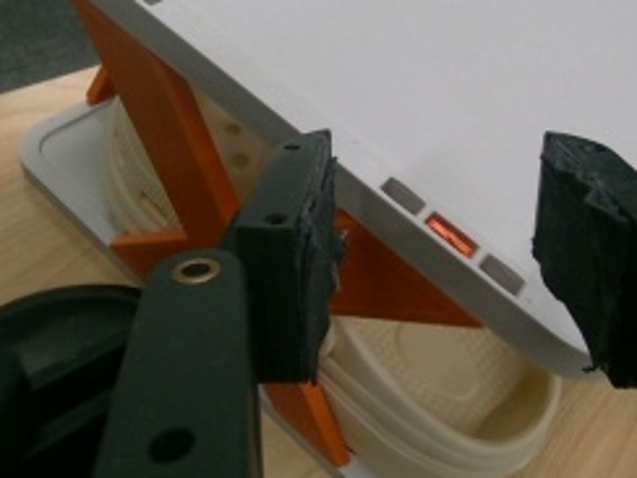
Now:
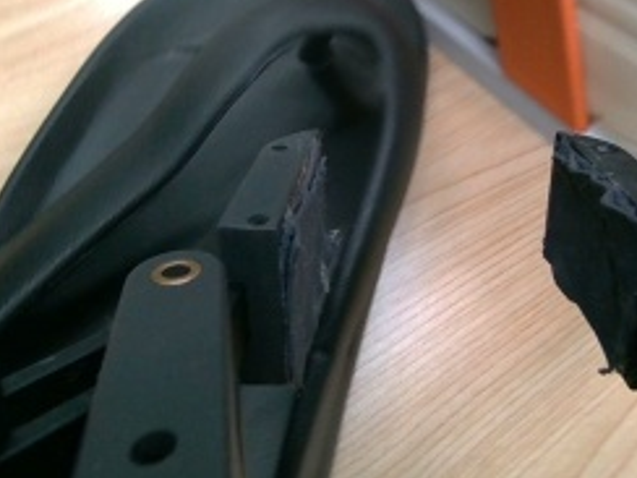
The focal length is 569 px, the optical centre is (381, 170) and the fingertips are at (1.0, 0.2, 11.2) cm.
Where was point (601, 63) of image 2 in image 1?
[346, 419]
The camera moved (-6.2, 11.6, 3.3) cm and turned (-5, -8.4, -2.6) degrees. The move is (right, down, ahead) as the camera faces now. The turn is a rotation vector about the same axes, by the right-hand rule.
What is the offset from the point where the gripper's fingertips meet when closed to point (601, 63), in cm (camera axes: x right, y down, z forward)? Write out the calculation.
In image 1: (346, 419)
Lens distortion: small
Without the rotation = (346, 419) rotated by (5, 8.4, 2.6) degrees = (420, 362)
Parallax in y = 362 - 63 = 299 px
Pixels from centre = 362 - 170 = 192 px
Depth = (focal length × move down - pixels from centre × move ahead) / parallax = (569 × 11.6 - 192 × 3.3) / 299 = (6600.4 - 633.6) / 299 = 5966.8 / 299 = 20.0 cm
Right of the camera = (x - centre x) × depth / focal length = (601 - 381) × 20.0 / 569 = 7.7 cm
Down from the camera = (y - centre y) × depth / focal length = (63 - 170) × 20.0 / 569 = -3.8 cm
Offset = (right, down, depth) - fingertips = (7.7, -3.8, 20.0) - (1.0, 0.2, 11.2) = (6.7, -4.0, 8.8) cm
Would the fingertips close on that exact spot? no
